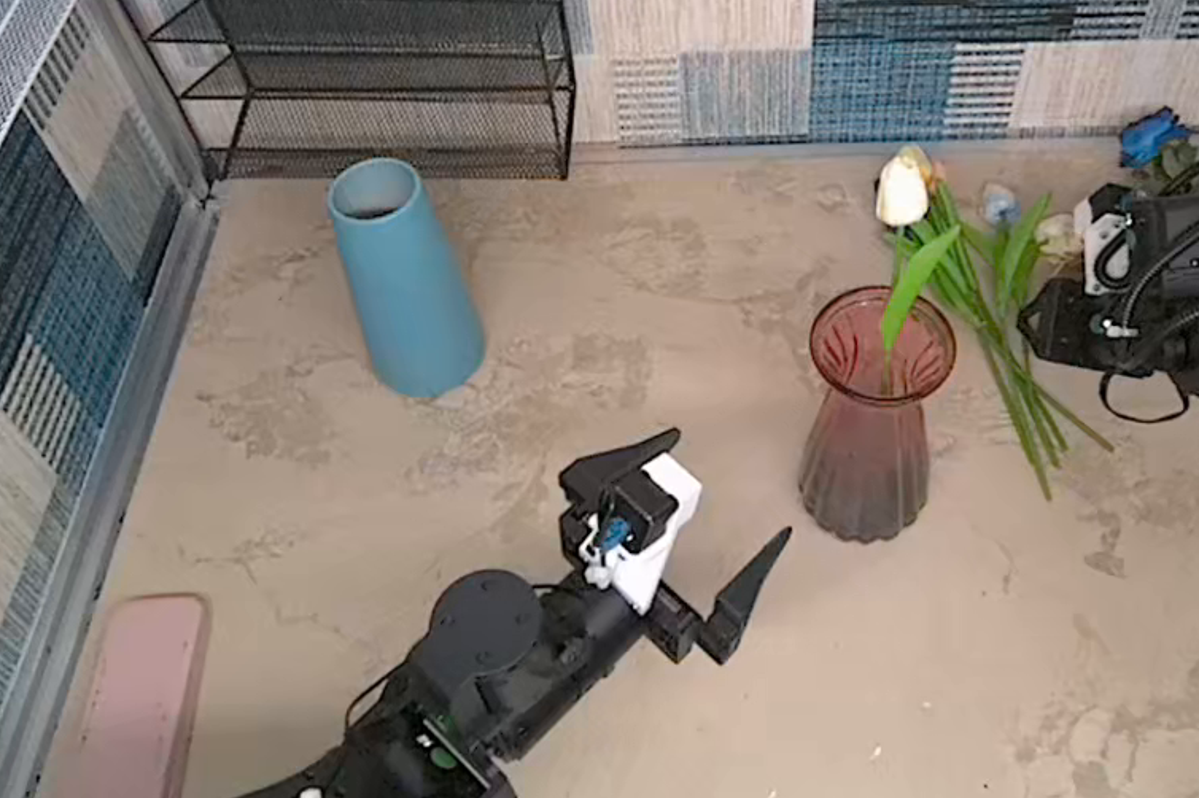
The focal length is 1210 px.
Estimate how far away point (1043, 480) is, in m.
0.997
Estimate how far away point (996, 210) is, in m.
1.170
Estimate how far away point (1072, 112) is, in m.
1.276
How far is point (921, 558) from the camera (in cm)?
95.5
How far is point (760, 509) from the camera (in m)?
1.001
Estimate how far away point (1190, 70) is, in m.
1.230
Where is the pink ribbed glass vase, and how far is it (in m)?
(862, 479), 1.017 m
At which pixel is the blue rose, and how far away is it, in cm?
(1140, 143), 119.0 cm
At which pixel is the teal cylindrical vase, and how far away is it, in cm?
(415, 315), 97.4 cm
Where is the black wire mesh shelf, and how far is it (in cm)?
(315, 0), 112.9 cm
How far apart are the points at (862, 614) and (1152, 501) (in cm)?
25.9
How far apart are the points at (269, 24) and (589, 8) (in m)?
0.303
